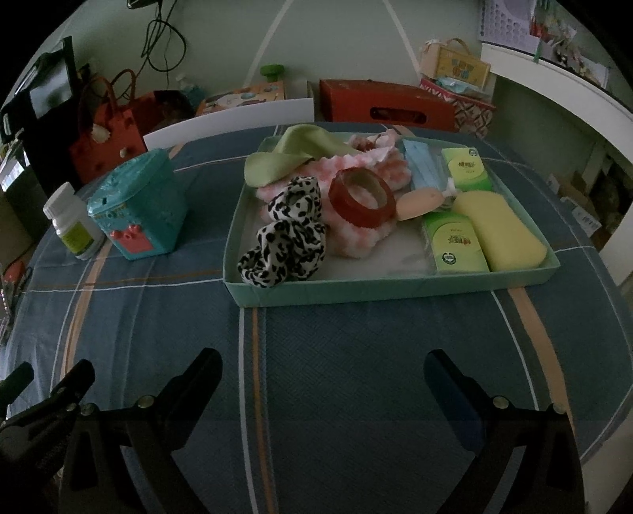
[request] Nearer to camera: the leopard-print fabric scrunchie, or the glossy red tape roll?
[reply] the leopard-print fabric scrunchie
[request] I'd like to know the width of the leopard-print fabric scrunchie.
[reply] 3.7 centimeters
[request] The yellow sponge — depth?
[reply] 15.7 centimeters
